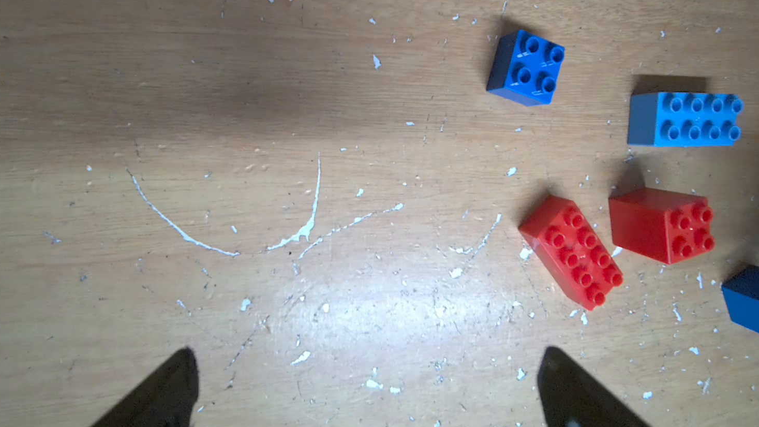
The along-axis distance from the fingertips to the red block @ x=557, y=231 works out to 11 centimeters.
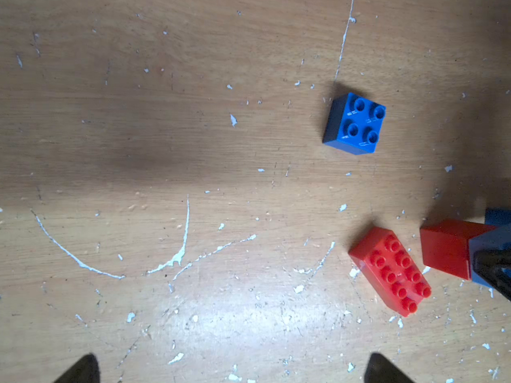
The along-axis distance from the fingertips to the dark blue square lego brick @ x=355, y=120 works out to 14 centimeters.
